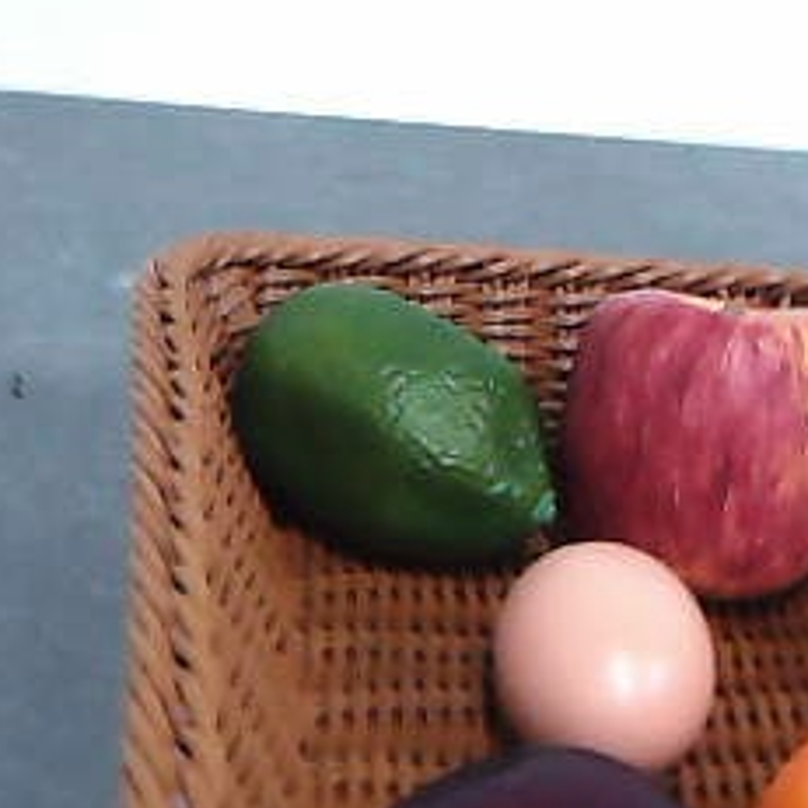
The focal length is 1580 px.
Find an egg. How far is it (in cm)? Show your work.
Pixel: (603, 652)
Endpoints: (499, 624), (713, 676)
Size in the image = √((713 − 499)² + (676 − 624)²) = 220 px
Real size ≈ 4.2 cm
Distance from the camera = focal length × real size ÷ size in the image = 1580 × 4.2 ÷ 220 = 30.2 cm
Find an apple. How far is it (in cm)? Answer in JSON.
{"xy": [718, 417], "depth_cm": 34.2}
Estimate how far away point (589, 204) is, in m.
0.66
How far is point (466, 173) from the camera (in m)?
0.67
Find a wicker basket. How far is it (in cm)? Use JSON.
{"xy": [306, 680], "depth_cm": 33.4}
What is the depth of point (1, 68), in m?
0.67
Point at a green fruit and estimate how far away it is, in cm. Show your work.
Pixel: (393, 431)
Endpoints: (245, 357), (555, 512)
Size in the image = √((555 − 245)² + (512 − 357)²) = 347 px
Real size ≈ 8.0 cm
Distance from the camera = focal length × real size ÷ size in the image = 1580 × 8.0 ÷ 347 = 36.4 cm
